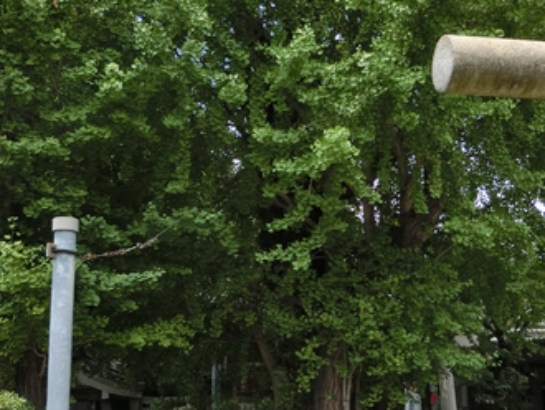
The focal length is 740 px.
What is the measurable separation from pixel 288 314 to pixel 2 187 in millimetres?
4935

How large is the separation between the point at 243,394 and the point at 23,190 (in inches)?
278

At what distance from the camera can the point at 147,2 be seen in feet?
36.8

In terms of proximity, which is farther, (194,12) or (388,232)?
(388,232)

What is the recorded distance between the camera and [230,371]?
600 inches

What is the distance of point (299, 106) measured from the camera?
37.8ft

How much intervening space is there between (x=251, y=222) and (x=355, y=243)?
1.82 m

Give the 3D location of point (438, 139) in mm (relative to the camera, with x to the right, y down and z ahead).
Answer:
(2259, -882, 10116)

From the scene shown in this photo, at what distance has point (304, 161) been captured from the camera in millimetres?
9819

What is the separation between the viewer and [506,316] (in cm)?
1354

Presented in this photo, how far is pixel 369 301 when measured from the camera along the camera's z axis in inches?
456

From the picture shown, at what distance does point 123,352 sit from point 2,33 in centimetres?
656

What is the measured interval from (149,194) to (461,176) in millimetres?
5056

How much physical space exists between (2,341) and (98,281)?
5.39 feet

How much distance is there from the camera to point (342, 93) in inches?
392

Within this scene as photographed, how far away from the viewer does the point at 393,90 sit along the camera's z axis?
968cm

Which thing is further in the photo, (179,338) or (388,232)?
(388,232)

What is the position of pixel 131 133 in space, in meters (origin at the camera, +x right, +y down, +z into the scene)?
(-2.07, -1.04, 11.12)

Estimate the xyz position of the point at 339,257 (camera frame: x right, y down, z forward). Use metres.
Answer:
(1.12, 0.88, 12.40)

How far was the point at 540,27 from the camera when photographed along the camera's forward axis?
35.8 ft

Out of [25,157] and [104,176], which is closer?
[25,157]
